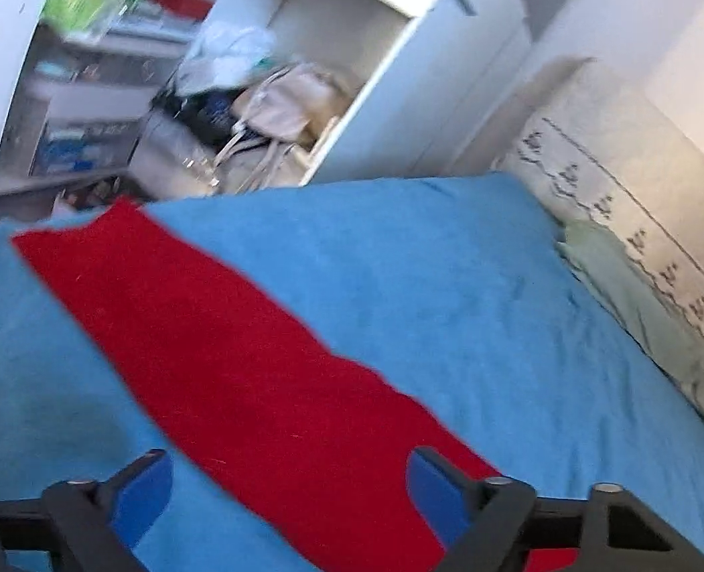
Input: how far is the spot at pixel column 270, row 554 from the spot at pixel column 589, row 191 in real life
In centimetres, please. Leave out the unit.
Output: 163.3
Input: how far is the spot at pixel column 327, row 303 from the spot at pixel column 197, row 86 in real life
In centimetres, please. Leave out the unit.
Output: 69.2
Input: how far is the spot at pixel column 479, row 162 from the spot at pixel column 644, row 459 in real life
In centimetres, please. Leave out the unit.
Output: 135.6
